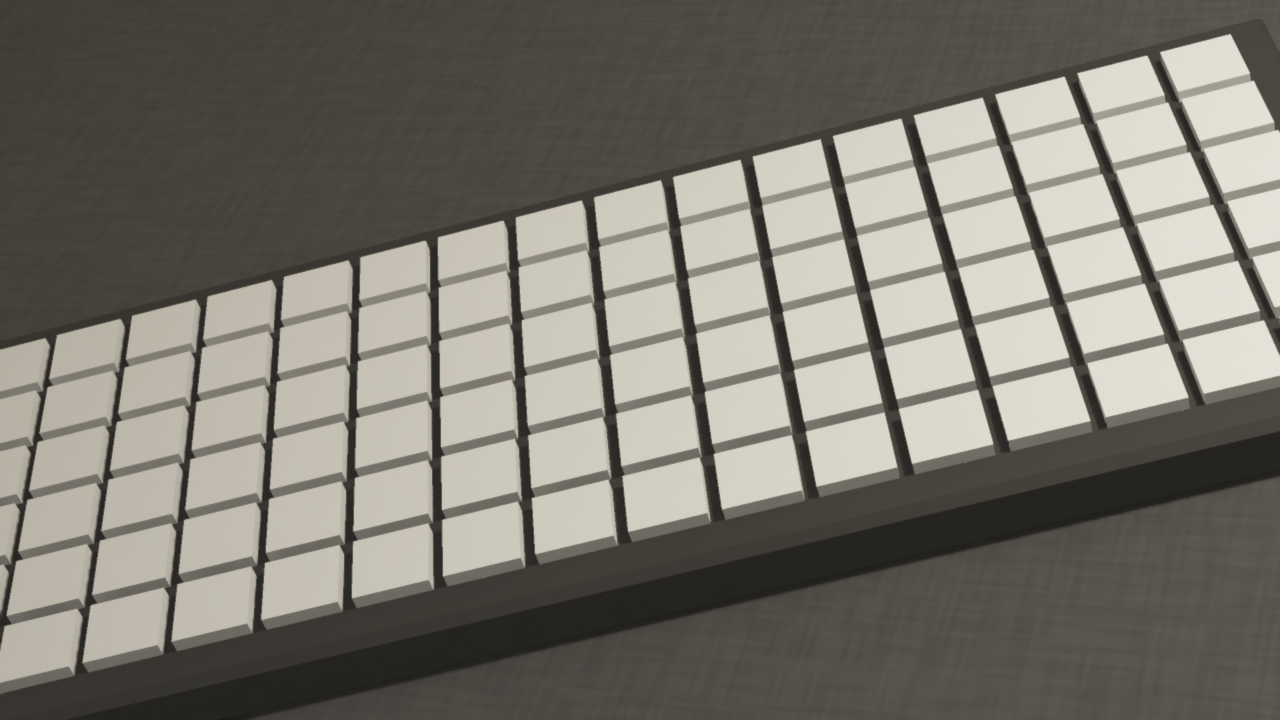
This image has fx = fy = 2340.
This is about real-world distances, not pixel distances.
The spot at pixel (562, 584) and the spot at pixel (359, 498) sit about 5.4 centimeters from each other.
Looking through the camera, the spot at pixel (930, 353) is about 47.5 centimeters away.
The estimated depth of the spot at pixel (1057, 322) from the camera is 47.2 centimeters.
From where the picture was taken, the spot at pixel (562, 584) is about 45.8 centimeters away.
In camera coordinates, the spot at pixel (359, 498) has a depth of 48.7 centimeters.
